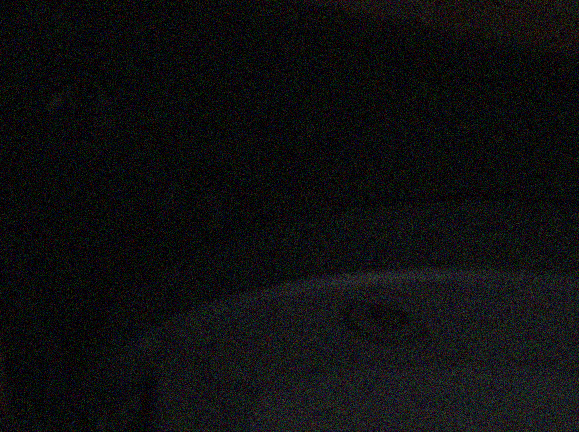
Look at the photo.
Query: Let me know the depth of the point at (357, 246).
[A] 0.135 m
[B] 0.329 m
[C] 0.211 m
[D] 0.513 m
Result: [A]
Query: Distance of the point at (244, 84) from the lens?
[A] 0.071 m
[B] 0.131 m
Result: [B]
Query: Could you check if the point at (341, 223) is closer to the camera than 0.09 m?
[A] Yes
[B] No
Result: [B]
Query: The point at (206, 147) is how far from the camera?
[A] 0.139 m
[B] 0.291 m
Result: [A]
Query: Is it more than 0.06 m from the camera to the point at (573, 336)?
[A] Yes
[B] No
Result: [A]
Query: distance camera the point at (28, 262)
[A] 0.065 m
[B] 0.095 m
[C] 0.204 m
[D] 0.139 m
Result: [D]
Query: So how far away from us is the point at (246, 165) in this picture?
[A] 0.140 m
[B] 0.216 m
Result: [A]
